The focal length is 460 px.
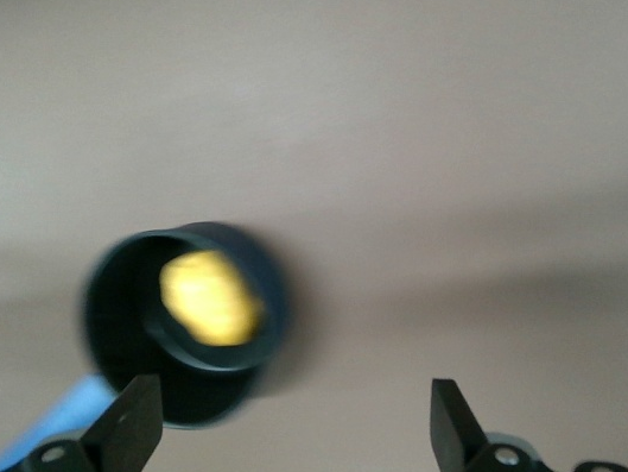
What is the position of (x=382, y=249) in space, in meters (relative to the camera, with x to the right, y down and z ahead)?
(0.062, 0.011, 0.412)

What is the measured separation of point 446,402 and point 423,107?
0.302 m

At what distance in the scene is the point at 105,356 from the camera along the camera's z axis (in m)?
0.423

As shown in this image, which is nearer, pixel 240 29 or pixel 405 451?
pixel 240 29

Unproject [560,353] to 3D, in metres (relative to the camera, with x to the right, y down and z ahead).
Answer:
(0.214, 0.102, 0.391)

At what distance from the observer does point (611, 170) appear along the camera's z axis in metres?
0.357

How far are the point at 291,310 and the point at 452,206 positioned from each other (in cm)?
17.9

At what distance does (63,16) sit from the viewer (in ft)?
1.452

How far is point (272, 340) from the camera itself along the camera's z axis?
1.282ft

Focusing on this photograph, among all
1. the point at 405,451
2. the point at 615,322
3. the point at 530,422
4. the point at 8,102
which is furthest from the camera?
the point at 8,102

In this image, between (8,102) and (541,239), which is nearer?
(541,239)

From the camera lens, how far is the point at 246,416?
0.476 m

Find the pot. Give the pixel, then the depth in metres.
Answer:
(127,351), 0.443 metres

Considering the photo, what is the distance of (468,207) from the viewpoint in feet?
1.276

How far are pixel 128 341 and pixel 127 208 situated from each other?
0.130m

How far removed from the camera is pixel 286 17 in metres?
0.396

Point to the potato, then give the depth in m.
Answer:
[210,297], 0.415 m

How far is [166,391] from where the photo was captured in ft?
1.430

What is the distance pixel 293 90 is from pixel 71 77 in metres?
0.227
